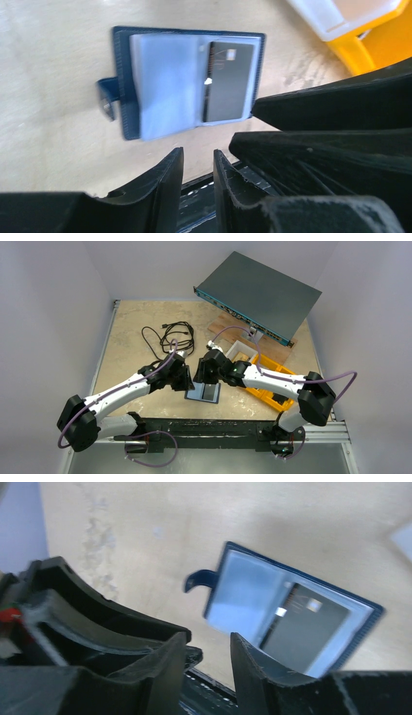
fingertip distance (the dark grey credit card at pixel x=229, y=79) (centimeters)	10.5
